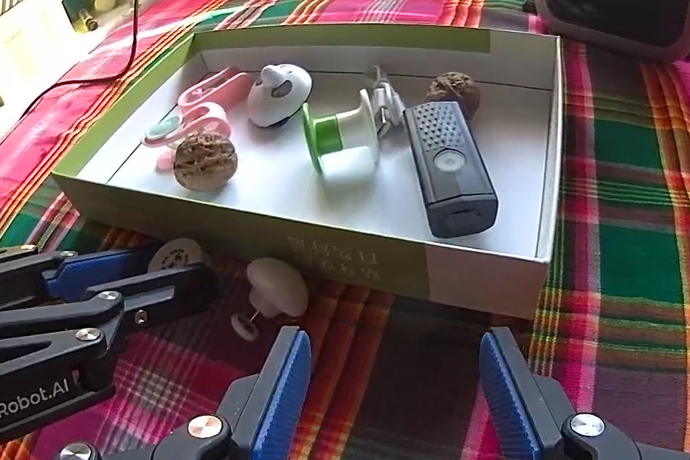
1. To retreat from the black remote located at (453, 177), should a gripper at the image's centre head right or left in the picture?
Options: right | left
left
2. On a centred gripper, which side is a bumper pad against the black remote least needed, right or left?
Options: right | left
left
